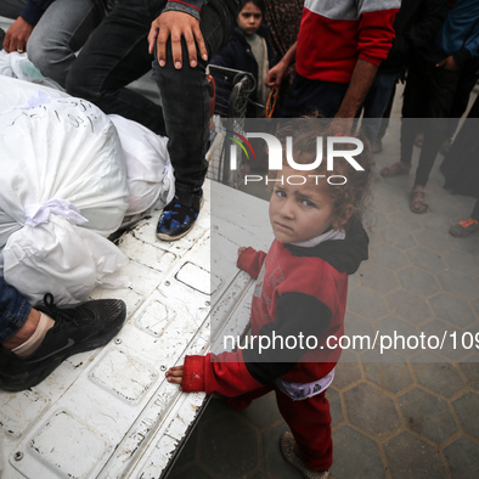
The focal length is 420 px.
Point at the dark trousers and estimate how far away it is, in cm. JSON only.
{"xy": [426, 113], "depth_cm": 200.1}
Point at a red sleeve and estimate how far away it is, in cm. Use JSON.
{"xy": [218, 375], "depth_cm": 93.0}
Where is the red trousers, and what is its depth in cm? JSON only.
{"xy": [300, 423], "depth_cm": 100.2}
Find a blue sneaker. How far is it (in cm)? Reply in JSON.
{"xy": [179, 215], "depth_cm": 127.1}
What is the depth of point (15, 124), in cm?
101.7
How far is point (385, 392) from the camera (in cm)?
133.5
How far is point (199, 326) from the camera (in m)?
1.056
